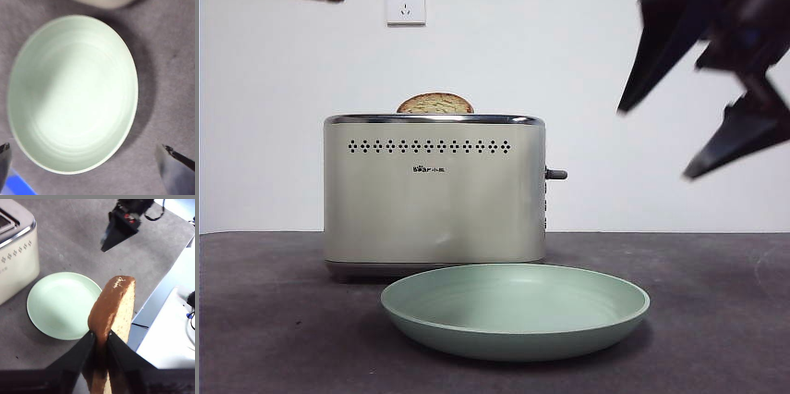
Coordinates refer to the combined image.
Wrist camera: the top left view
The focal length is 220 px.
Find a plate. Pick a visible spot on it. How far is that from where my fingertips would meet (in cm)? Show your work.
Where the fingertips would meet: at (84, 149), depth ≈ 13.4 cm
Plate: at (71, 93), depth ≈ 29.5 cm
Ahead = object depth - fingertip depth = 29.5 - 13.4 = 16.1 cm
Right of the fingertips ≈ -1.8 cm
Down from the fingertips ≈ -4.4 cm
Total distance = sqrt(ahead^2 + right^2 + down^2) = sqrt(16.1^2 + (-1.8)^2 + (-4.4)^2) = 16.8 cm
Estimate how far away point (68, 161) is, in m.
0.28
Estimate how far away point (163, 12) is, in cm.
24.3
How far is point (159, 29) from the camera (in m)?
0.24
